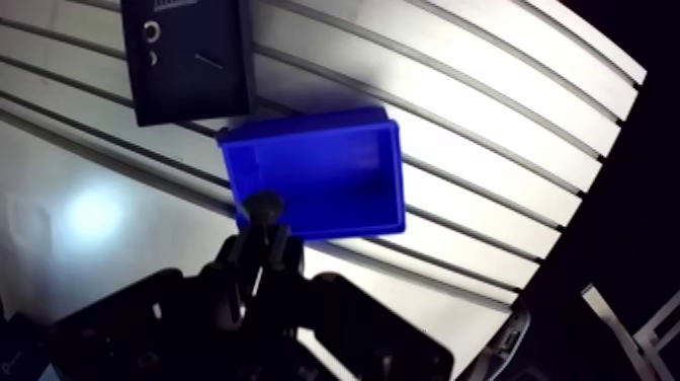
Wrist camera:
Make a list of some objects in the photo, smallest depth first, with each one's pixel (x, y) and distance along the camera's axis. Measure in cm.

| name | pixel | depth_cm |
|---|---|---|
| metal ring | [152, 31] | 33.5 |
| black tray | [186, 60] | 34.9 |
| blue plastic bin | [337, 174] | 40.2 |

